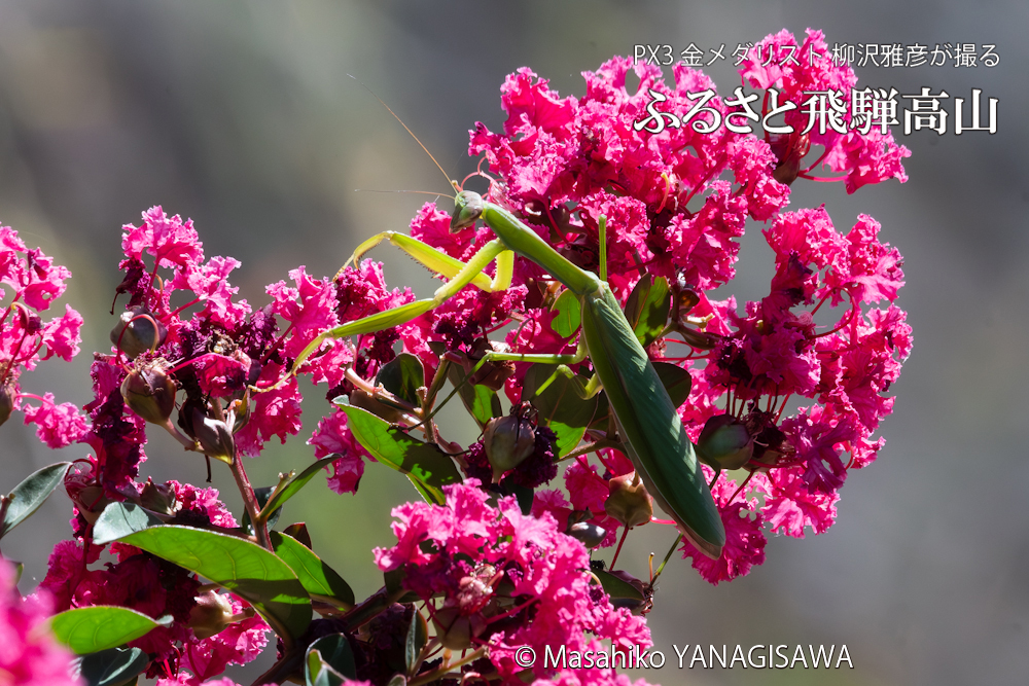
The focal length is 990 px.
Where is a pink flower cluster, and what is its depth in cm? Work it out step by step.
Position in the image: (696, 256)
Edge pixels: (527, 71), (860, 466)
Size in the image = sqrt((860 - 527)**2 + (466 - 71)**2) = 517 px
Physical size ~ 10.6 cm
Distance from the camera = focal length * physical size / size in the image = 990 * 10.6 / 517 = 20.3 cm
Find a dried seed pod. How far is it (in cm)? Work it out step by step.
Position in the image: (508, 442)
Edge pixels: (493, 481), (520, 417)
Size in the image = sqrt((520 - 493)**2 + (481 - 417)**2) = 69 px
Physical size ~ 1.3 cm
Distance from the camera = focal length * physical size / size in the image = 990 * 1.3 / 69 = 18.7 cm
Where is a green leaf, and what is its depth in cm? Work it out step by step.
Position in the image: (235, 571)
Edge pixels: (136, 532), (309, 612)
Size in the image = sqrt((309 - 136)**2 + (612 - 532)**2) = 191 px
Physical size ~ 3.2 cm
Distance from the camera = focal length * physical size / size in the image = 990 * 3.2 / 191 = 16.6 cm
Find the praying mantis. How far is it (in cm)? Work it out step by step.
Position in the image: (596, 341)
Edge pixels: (380, 101), (722, 527)
Size in the image = sqrt((722 - 380)**2 + (527 - 101)**2) = 546 px
Physical size ~ 11.1 cm
Distance from the camera = focal length * physical size / size in the image = 990 * 11.1 / 546 = 20.1 cm
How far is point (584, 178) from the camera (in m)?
0.20
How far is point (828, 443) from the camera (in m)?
0.20
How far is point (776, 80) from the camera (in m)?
0.22
